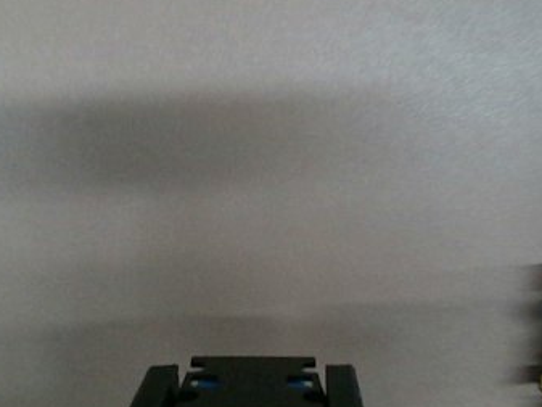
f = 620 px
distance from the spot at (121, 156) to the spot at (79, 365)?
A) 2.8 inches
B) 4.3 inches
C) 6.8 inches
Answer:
A) 2.8 inches
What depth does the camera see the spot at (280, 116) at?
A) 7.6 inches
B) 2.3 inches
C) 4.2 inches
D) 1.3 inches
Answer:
A) 7.6 inches
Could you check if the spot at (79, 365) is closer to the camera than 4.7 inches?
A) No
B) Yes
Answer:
A) No
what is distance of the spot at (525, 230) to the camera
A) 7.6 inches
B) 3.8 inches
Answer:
A) 7.6 inches
